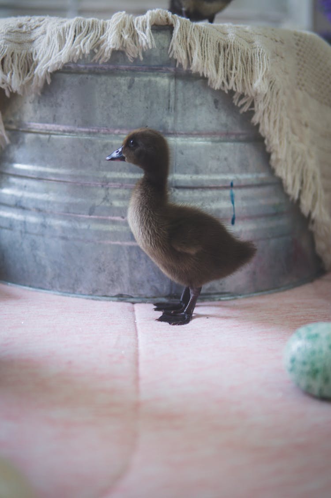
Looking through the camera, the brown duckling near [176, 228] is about 59.9cm away.
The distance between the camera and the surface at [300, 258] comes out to 71.8cm.
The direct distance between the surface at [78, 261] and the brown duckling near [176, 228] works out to 10.2cm.
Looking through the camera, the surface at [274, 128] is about 66.2cm away.
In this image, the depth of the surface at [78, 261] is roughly 66.5cm.
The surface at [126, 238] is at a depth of 65.5cm.
